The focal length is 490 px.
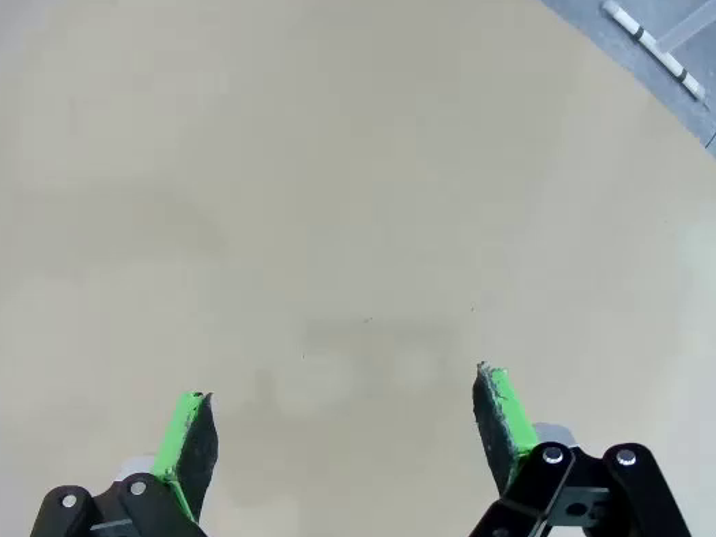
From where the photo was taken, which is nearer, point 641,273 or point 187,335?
point 187,335

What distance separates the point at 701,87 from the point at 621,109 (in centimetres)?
138.8

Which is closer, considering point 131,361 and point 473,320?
point 131,361

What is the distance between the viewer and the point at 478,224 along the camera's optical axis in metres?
0.288

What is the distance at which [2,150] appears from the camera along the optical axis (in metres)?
0.243

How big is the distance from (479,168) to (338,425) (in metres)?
0.175

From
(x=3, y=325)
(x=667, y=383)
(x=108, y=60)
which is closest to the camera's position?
(x=3, y=325)

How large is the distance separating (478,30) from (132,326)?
11.48 inches

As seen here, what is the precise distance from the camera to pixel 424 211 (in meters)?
0.283

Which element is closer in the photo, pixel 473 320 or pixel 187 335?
pixel 187 335

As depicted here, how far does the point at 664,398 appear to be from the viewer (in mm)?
301

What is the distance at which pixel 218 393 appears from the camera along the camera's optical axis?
0.831 feet

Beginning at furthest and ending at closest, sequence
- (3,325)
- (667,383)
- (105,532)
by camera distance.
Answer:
(667,383), (3,325), (105,532)

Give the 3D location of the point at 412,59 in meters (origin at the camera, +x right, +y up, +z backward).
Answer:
(0.035, 0.134, -0.293)

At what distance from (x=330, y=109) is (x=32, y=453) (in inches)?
10.84

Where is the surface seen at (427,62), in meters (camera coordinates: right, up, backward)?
(0.045, 0.133, -0.294)

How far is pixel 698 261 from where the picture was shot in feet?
1.046

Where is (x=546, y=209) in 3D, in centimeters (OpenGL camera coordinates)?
(12.1, 3.8, -29.7)

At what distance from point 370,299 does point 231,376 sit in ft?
0.289

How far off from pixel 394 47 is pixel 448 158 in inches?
3.22

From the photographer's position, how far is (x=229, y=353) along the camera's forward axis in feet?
0.842

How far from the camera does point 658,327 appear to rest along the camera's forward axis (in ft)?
1.001

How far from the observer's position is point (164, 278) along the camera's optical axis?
10.02 inches
